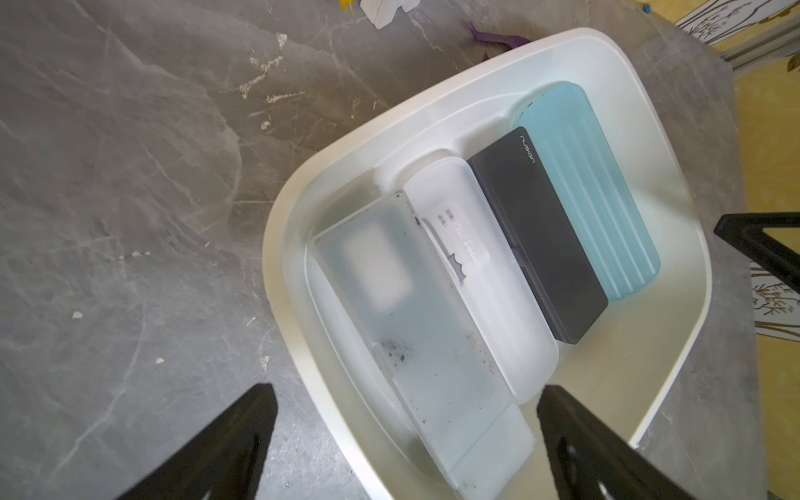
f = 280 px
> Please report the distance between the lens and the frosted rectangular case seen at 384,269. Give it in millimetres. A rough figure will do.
around 182 mm
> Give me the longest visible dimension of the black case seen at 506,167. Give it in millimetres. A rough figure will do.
around 197 mm
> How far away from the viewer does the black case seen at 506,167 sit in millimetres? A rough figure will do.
around 261 mm
